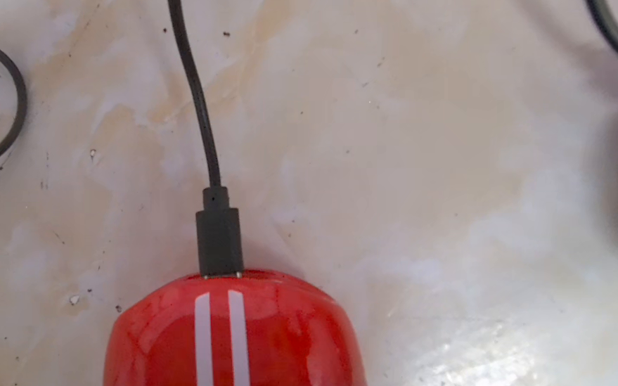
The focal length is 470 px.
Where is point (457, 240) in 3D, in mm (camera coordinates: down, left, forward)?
(11, -33, 124)

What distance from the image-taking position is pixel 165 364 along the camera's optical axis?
82 mm

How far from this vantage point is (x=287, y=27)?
121 millimetres

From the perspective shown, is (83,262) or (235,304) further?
(83,262)

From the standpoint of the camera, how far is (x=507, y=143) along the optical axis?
0.410 ft

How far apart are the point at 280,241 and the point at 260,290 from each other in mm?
30

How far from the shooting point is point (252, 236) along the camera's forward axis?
119 millimetres

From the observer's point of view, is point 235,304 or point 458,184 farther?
point 458,184

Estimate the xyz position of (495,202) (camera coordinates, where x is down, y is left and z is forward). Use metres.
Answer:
(0.002, -0.042, 0.125)

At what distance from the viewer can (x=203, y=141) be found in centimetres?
11.8

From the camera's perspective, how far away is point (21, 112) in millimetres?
112

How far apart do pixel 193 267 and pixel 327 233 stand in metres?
0.03

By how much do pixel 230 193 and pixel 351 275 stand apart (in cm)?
3.5

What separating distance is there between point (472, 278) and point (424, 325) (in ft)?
0.05

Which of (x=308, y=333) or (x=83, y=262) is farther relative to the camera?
(x=83, y=262)

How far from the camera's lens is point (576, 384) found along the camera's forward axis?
12.5 centimetres

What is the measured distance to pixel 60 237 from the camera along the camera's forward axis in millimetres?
114

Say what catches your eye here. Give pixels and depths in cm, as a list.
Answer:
- red shaver (290, 369): 8.5 cm
